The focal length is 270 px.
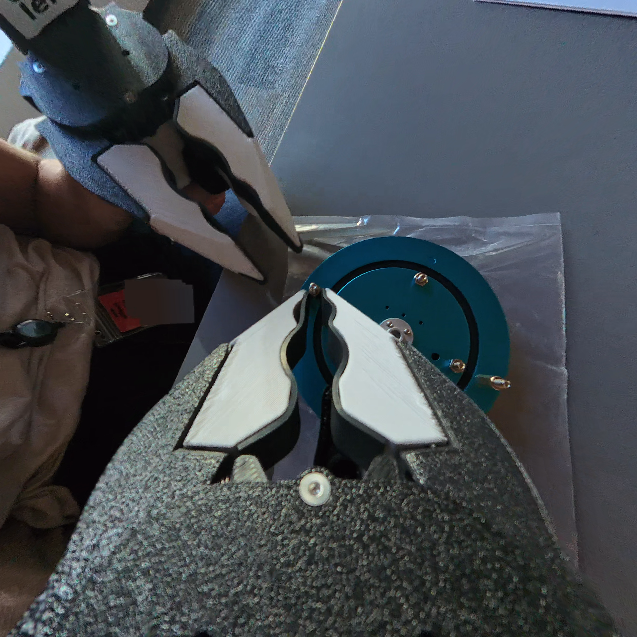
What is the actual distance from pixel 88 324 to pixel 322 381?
30.0cm

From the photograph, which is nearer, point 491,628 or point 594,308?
point 491,628

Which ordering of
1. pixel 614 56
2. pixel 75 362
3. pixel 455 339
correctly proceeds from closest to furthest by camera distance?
1. pixel 455 339
2. pixel 614 56
3. pixel 75 362

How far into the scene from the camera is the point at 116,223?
25.1 centimetres

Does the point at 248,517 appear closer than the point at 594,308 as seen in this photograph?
Yes

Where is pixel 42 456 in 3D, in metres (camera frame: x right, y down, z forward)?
(-0.292, 0.146, 0.283)

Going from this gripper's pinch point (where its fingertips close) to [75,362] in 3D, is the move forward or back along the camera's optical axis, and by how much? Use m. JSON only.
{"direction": "forward", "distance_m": 0.140}

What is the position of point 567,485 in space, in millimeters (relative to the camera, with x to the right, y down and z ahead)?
(139, 93, 149)

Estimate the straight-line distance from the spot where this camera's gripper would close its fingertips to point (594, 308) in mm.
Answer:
170

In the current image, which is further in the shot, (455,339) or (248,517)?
(455,339)

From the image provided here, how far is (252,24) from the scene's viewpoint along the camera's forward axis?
1.19m

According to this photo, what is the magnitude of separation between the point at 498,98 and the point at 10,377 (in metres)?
0.47

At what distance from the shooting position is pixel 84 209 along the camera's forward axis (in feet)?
0.78

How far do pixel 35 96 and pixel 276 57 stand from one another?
1431 millimetres

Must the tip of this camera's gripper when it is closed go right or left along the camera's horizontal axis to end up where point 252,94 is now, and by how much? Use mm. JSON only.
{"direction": "left", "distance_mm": 276}

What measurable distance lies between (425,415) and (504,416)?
126 millimetres

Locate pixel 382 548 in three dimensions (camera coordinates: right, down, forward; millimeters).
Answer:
(10, 38, 44)

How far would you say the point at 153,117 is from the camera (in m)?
0.15

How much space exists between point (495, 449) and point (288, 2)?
1827mm

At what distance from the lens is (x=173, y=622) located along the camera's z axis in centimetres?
3.7

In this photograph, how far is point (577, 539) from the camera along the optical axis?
14.5 centimetres

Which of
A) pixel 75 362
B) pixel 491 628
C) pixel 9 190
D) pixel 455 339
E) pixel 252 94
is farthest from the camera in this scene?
pixel 252 94

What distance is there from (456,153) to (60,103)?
0.767ft

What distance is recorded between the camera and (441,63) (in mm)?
203

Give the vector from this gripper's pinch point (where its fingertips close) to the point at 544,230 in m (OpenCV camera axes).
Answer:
(0.148, -0.042, 0.022)

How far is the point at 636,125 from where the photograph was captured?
0.18m

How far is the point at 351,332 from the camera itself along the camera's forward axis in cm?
10.0
